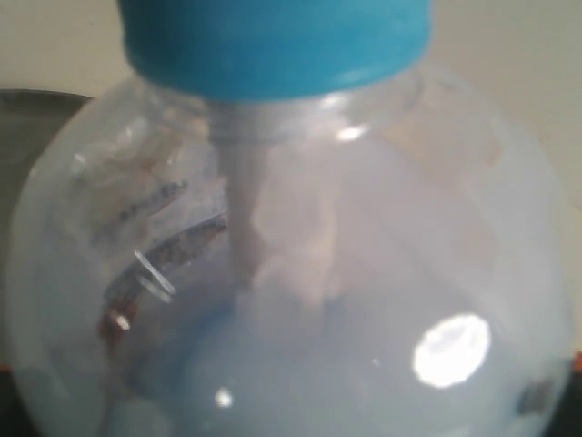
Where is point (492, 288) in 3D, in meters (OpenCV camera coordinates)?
(0.152, 0.065, 0.337)

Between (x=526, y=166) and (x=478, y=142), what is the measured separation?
0.164 ft

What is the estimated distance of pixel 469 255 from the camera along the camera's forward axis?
0.355 meters

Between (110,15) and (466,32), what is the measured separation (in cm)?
34.4

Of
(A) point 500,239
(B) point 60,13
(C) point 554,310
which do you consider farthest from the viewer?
(B) point 60,13

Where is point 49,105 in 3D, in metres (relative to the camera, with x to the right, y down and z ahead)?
(-0.173, -0.069, 0.325)

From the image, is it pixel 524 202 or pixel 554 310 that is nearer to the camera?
pixel 554 310

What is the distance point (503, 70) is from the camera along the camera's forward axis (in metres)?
0.421

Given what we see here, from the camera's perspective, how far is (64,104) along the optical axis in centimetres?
33.0

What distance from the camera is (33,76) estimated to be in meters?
0.353

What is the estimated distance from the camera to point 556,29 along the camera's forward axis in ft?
1.256

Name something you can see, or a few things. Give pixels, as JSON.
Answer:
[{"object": "blue collar", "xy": [272, 35]}, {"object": "blurred printed label", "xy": [160, 231]}, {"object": "light blue soap", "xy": [299, 383]}]

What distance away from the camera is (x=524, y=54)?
405mm

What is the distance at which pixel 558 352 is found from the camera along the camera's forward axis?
0.312 m

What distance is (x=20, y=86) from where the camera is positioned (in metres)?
0.341

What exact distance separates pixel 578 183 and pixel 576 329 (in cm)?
15.6

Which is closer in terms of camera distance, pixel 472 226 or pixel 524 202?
pixel 472 226

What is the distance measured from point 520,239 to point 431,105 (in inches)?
6.35
